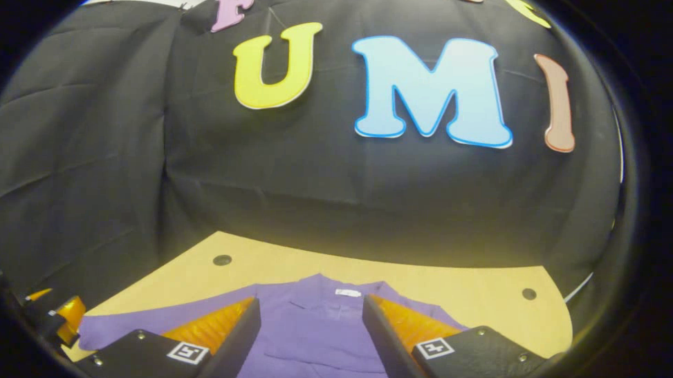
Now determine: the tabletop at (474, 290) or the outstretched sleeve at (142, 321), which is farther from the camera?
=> the tabletop
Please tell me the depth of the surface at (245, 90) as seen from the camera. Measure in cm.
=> about 53.7 cm
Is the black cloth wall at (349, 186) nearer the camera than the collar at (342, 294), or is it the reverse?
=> the collar
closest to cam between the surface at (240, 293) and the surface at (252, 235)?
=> the surface at (240, 293)
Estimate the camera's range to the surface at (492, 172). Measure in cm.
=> about 41.2 cm
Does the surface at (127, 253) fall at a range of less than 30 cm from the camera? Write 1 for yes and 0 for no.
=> 0
